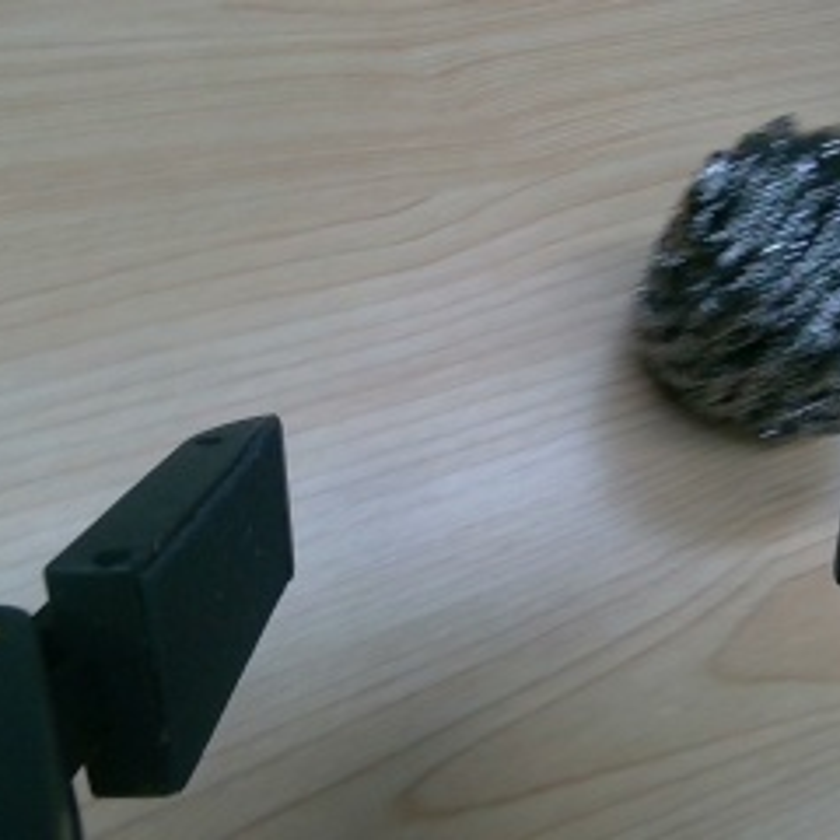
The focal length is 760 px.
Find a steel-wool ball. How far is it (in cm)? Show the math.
Pixel: (789, 278)
Endpoints: (773, 444), (808, 131)
Apparent size = √((808 − 773)² + (444 − 131)²) = 315 px
Physical size ≈ 6.2 cm
Distance from the camera = focal length × physical size ÷ apparent size = 760 × 6.2 ÷ 315 = 15.0 cm
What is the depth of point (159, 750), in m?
0.066
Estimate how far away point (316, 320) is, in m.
0.173
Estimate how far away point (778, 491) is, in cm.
16.2
